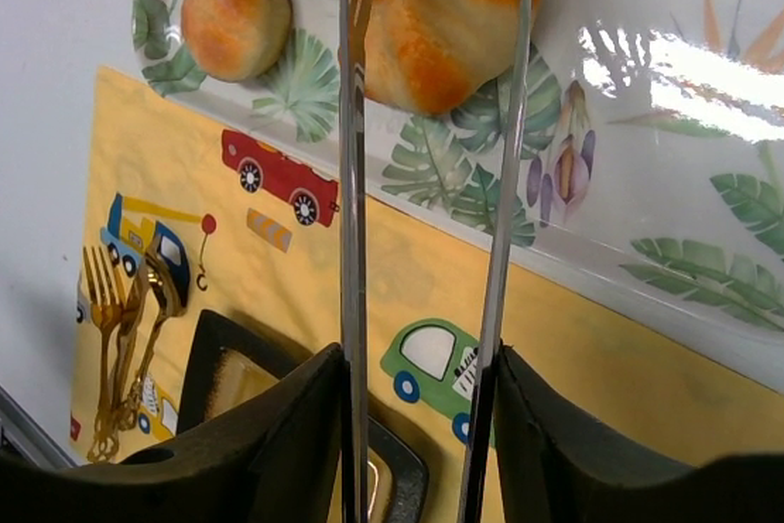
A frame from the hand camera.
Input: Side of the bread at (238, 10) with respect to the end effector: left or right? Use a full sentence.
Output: For alignment with the bread at (238, 10), the direction of travel is left.
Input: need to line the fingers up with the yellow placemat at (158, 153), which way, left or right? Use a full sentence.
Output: Relative to my fingers, the yellow placemat is on my left.
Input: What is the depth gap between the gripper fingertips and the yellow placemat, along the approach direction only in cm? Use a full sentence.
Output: The approach depth from the fingertips to the yellow placemat is about 25.0 cm.
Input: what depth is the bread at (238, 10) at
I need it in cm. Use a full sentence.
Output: The camera sees the bread at (238, 10) at a depth of 28.6 cm.
